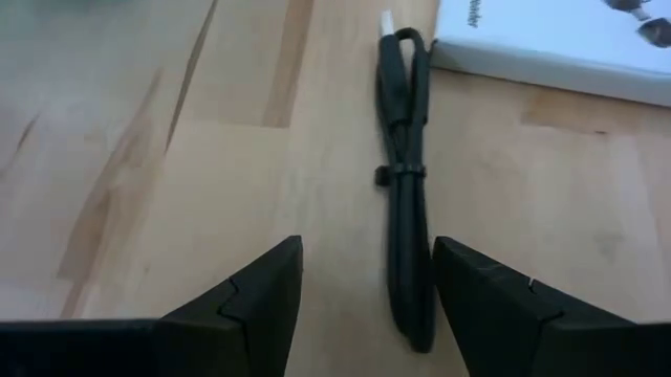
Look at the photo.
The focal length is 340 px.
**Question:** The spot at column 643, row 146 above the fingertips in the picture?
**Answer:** Yes.

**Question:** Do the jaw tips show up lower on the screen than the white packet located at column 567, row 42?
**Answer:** Yes.

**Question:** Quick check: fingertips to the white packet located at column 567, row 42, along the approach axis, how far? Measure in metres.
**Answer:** 0.041 m.

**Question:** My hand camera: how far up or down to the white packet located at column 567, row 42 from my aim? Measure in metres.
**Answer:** 0.065 m up.

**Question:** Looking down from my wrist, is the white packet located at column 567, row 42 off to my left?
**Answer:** No.

